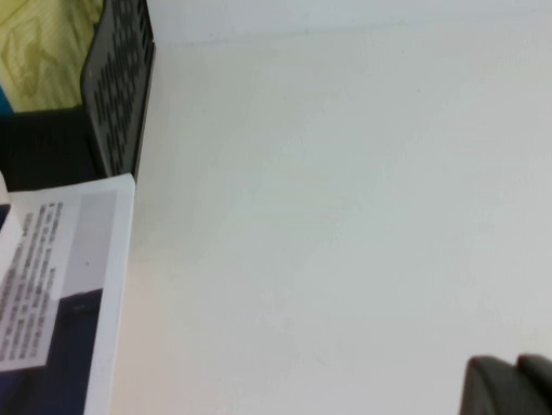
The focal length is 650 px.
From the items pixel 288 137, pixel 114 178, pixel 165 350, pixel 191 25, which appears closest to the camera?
pixel 165 350

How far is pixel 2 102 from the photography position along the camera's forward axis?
14.39 inches

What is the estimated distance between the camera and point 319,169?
42.8cm

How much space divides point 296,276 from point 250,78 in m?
0.224

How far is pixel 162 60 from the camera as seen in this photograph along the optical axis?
55.8 cm

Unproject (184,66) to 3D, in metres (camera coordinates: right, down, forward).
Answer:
(-0.076, -0.117, 0.548)

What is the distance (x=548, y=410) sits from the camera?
9.6cm

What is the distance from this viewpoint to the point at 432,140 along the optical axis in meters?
0.445

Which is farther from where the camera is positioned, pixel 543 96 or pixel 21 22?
pixel 543 96

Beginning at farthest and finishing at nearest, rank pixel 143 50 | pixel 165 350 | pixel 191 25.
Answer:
pixel 191 25
pixel 143 50
pixel 165 350

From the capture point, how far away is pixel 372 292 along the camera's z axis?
1.126ft

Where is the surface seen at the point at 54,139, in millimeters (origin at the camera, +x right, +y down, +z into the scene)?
(-113, -35, 332)

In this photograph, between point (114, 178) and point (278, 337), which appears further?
point (114, 178)

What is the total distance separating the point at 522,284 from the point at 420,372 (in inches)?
3.13

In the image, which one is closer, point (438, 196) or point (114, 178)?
point (114, 178)

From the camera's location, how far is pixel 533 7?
58.5 cm

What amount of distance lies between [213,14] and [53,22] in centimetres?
17.1

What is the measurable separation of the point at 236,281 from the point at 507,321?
0.138 m

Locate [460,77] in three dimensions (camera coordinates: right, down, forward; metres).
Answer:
(0.138, -0.097, 0.506)

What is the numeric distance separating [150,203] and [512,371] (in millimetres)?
327

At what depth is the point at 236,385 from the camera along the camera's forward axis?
11.94 inches

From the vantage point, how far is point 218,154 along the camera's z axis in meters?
0.448

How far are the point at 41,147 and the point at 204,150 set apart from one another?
0.138 metres
